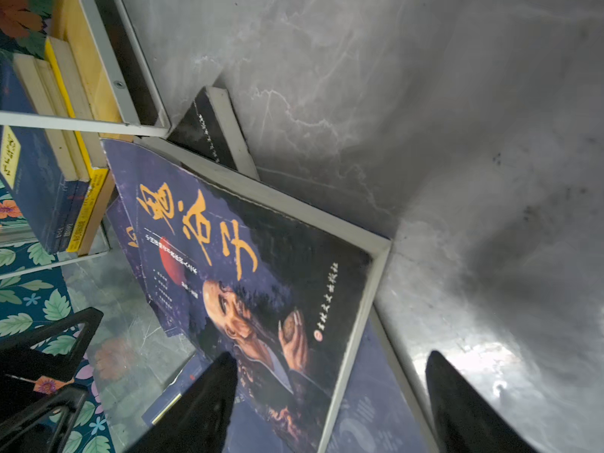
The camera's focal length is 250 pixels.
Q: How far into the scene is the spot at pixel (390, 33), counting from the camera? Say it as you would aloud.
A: four inches
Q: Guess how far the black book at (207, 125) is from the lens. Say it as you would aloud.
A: seven inches
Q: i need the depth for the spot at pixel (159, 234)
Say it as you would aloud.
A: eight inches
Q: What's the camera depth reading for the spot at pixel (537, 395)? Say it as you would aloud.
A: four inches
